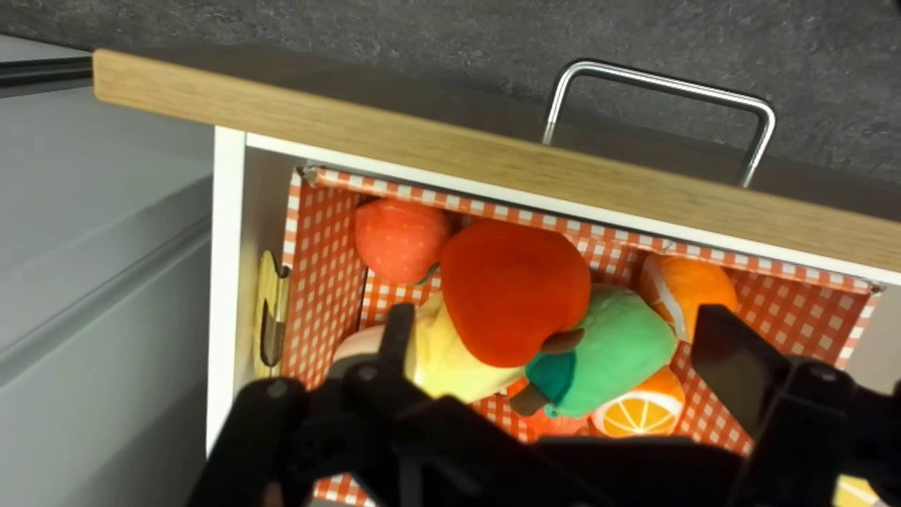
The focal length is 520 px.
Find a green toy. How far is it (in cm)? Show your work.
Pixel: (586, 370)
Edges: (554, 415), (646, 304)
Apparent size = sqrt((646 - 554)^2 + (415 - 304)^2) = 144 px
Physical size ≈ 8.1 cm
Distance = focal length * physical size / apparent size = 520 * 8.1 / 144 = 29.2 cm
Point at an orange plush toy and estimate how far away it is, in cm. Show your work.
Pixel: (402, 229)
Edges: (355, 235), (440, 248)
Apparent size = sqrt((440 - 355)^2 + (248 - 235)^2) = 86 px
Physical size ≈ 4.8 cm
Distance = focal length * physical size / apparent size = 520 * 4.8 / 86 = 29.0 cm
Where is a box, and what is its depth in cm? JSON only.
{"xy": [805, 305], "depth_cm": 25.6}
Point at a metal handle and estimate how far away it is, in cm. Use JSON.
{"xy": [624, 74], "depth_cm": 24.0}
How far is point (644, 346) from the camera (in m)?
0.274
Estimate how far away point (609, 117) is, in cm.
97.8
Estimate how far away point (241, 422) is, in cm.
9.8
